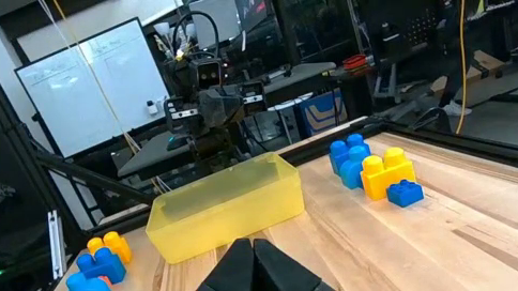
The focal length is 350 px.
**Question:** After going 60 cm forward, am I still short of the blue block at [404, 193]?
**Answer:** no

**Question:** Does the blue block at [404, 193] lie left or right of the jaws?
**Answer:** right

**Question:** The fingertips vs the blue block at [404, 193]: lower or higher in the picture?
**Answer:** lower

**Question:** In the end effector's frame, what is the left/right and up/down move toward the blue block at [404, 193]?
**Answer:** 22.7 cm to the right / 10.2 cm down

